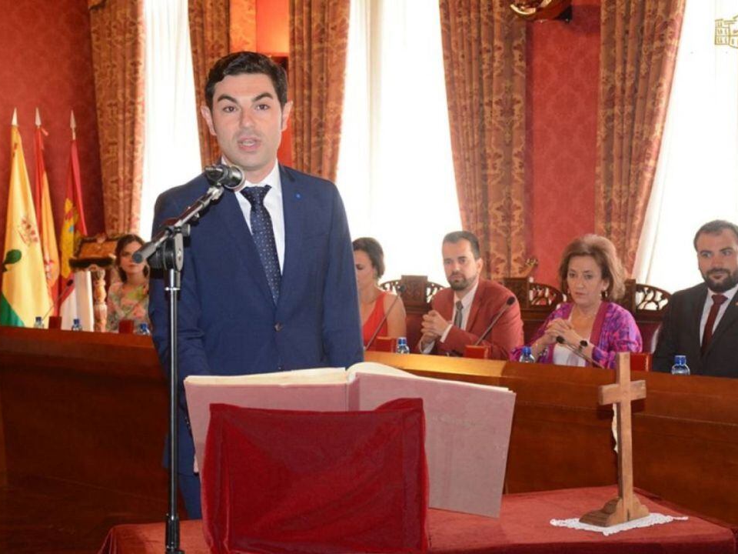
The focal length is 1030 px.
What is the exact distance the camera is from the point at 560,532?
6.03 feet

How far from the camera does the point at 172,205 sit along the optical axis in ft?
6.57

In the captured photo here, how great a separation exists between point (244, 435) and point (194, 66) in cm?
726

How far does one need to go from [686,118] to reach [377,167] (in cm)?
237

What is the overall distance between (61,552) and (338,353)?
2490mm

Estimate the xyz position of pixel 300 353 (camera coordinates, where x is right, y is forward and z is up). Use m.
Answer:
(-0.13, 2.02, -0.15)

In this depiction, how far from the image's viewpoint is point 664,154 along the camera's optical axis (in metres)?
6.10

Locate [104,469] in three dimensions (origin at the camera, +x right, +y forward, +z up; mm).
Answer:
(-1215, 4733, -883)

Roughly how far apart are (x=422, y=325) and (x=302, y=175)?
2874 mm

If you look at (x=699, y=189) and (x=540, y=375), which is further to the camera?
(x=699, y=189)

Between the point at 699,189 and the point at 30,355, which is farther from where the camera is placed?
the point at 699,189

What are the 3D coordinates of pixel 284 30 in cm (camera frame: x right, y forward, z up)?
(-66, 814, 194)

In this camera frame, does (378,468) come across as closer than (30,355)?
Yes

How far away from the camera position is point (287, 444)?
1.54m

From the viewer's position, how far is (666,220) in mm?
6132

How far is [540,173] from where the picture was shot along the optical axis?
6709 mm

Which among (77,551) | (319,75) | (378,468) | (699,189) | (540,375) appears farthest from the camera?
(319,75)

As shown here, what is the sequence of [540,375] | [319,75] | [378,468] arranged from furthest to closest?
[319,75], [540,375], [378,468]

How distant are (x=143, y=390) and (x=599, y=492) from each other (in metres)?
2.79

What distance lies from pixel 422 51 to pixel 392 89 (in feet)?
1.19

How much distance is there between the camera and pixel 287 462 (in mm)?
1544

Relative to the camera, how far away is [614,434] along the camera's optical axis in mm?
2028

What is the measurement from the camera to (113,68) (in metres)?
8.95
